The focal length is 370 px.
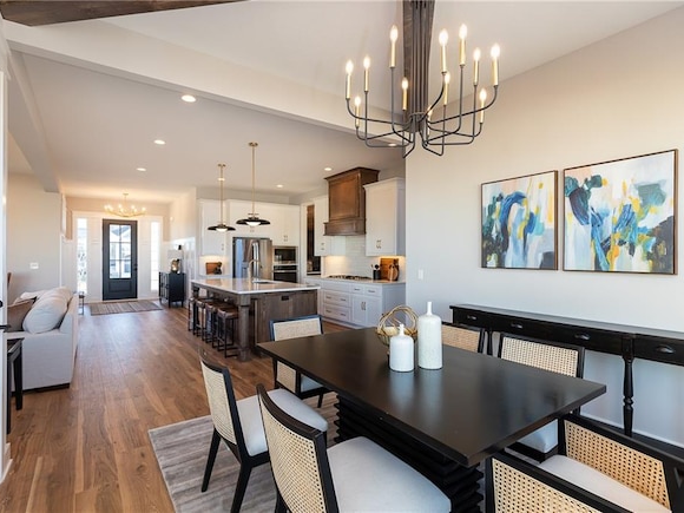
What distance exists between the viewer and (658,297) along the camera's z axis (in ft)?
8.01

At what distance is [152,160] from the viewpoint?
234 inches

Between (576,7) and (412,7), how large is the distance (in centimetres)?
109

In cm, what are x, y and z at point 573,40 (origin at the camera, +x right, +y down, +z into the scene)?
(172, -160, 270)

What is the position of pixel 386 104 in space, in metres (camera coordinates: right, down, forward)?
(0.46, -1.59, 3.82)

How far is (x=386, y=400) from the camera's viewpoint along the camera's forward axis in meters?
1.46

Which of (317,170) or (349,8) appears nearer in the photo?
(349,8)

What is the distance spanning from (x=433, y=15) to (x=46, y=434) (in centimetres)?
395

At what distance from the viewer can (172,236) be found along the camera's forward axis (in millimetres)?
10346

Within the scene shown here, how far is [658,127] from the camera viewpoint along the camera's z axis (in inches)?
96.5

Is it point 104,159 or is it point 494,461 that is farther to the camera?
point 104,159

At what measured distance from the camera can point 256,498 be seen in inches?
78.3

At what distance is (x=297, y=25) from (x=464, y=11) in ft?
3.64

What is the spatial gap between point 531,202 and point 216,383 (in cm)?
283

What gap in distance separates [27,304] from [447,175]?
4.58m

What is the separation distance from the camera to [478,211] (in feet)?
11.7

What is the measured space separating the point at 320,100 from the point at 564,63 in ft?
6.88

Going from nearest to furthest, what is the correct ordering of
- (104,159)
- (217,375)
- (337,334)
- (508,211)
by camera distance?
(217,375), (337,334), (508,211), (104,159)

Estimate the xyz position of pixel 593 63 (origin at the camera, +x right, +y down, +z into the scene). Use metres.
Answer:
(1.91, -1.47, 2.75)

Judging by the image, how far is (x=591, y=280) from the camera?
2.78 metres

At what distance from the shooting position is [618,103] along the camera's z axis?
8.65 feet

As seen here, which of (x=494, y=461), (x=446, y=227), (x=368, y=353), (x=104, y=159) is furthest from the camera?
(x=104, y=159)

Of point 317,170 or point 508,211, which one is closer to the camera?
point 508,211
